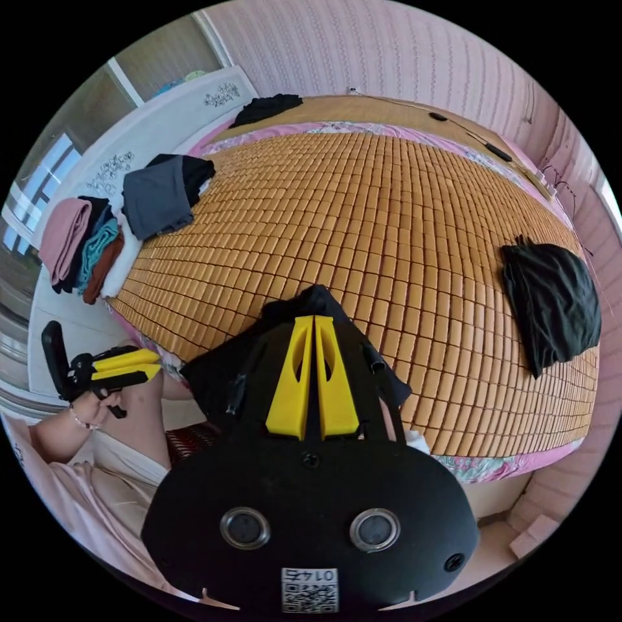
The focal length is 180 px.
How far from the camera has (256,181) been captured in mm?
368

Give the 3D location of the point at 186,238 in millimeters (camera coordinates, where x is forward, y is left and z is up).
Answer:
(353, 300, 187)

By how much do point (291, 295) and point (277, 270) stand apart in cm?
5.0

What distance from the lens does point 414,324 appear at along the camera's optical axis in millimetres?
215

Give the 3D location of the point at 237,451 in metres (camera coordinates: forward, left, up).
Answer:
(0.044, 0.023, -0.042)

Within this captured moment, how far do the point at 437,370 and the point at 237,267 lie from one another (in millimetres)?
343

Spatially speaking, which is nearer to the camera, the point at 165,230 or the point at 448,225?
the point at 448,225

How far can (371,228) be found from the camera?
272 mm

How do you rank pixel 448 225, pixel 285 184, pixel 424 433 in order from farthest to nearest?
pixel 285 184 → pixel 448 225 → pixel 424 433

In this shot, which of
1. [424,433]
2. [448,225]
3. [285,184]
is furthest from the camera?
[285,184]

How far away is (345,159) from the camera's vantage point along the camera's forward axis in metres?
0.343

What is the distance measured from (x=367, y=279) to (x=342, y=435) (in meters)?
0.224

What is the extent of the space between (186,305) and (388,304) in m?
0.343

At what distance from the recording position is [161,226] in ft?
1.185

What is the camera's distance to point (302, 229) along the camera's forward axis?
29.4 centimetres

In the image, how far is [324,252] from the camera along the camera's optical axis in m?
0.274

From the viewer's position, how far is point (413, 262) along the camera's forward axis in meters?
0.240

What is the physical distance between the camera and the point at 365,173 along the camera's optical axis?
0.315 metres

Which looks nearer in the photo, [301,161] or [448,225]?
[448,225]

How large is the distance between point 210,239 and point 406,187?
0.422m

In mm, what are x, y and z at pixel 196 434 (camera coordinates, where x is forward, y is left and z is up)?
(371, 309, -317)

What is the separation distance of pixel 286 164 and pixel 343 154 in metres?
0.151

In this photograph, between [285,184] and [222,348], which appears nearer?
[222,348]
